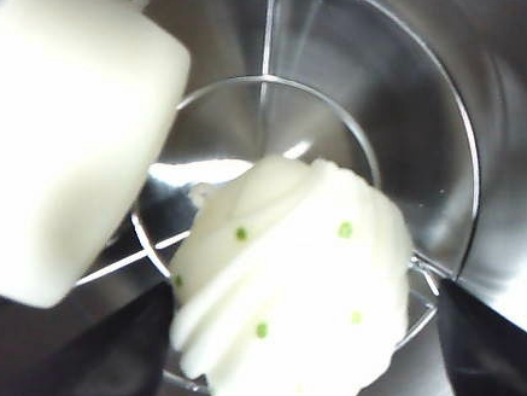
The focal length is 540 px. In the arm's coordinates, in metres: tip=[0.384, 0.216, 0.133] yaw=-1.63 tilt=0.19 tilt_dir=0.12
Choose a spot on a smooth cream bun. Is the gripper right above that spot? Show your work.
Smooth cream bun: pixel (42, 134)
Going straight down, the gripper lands at: (308, 299)
Error right in the image ≈ -0.042 m
Error up in the image ≈ 0.040 m
Image right, in the arm's axes = (cos(yaw), sin(yaw)) = (cos(-1.63), sin(-1.63)) = (-0.059, -0.998)
Image up, in the arm's axes = (-sin(yaw), cos(yaw)) = (0.998, -0.059)
Move = error right * image right + error up * image up = -0.042 * (-0.059, -0.998) + 0.040 * (0.998, -0.059) = (0.042, 0.040) m
Target = tip + move = (0.384, 0.216) + (0.042, 0.040) = (0.426, 0.256) m
Length of the move = sqrt(0.042^2 + 0.040^2) = 0.058 m
Lined up (within 0.02 m)? 0.058 >= 0.02, so no
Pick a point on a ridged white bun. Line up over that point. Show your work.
Ridged white bun: pixel (282, 243)
Going straight down, the gripper lands at: (308, 299)
Error right in the image ≈ -0.004 m
Error up in the image ≈ 0.020 m
Image right, in the arm's axes = (cos(yaw), sin(yaw)) = (cos(-1.63), sin(-1.63)) = (-0.059, -0.998)
Image up, in the arm's axes = (-sin(yaw), cos(yaw)) = (0.998, -0.059)
Move = error right * image right + error up * image up = -0.004 * (-0.059, -0.998) + 0.020 * (0.998, -0.059) = (0.020, 0.003) m
Target = tip + move = (0.384, 0.216) + (0.020, 0.003) = (0.404, 0.219) m
Length of the move = sqrt(0.020^2 + 0.003^2) = 0.02022 m
Lined up before moving (within 0.02 m)? 0.02022 >= 0.02, so no
